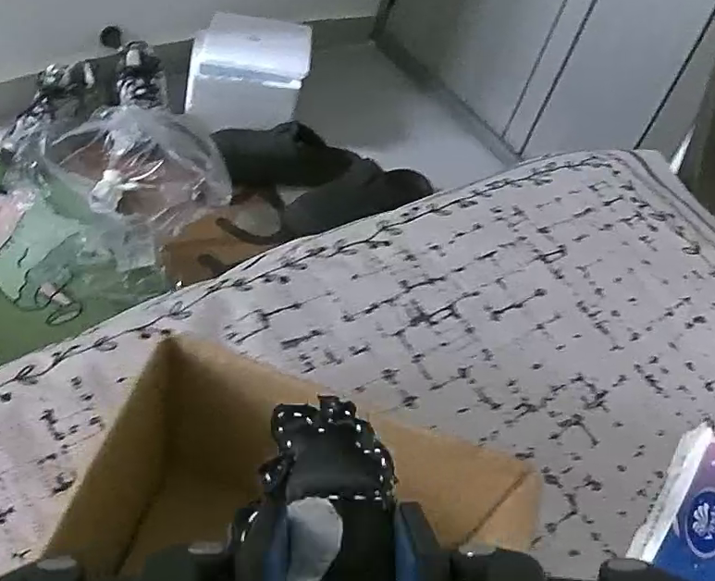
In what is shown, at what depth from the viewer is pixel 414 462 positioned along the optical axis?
0.849 feet

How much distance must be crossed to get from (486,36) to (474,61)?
0.225ft

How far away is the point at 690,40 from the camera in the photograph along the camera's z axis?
0.99m

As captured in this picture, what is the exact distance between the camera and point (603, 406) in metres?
0.39

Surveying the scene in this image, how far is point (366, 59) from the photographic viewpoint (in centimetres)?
153.2

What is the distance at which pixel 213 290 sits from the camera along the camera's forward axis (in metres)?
0.39

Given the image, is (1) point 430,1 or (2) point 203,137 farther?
(1) point 430,1

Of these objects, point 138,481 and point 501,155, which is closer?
point 138,481

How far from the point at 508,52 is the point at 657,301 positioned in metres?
0.98

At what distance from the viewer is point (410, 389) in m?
0.37

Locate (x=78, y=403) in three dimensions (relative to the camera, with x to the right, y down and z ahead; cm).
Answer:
(-13.8, 5.4, 31.7)

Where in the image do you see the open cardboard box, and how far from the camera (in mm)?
[167,441], 292 mm

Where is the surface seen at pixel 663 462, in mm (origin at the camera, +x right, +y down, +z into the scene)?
(186, 100, 379)

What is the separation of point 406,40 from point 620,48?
0.56 meters

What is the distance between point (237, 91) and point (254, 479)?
0.98 metres

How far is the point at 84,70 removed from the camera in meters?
1.10

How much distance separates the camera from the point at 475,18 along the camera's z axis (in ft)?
4.40

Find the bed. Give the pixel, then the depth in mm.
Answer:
[537, 330], 420 mm

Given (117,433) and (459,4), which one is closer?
(117,433)
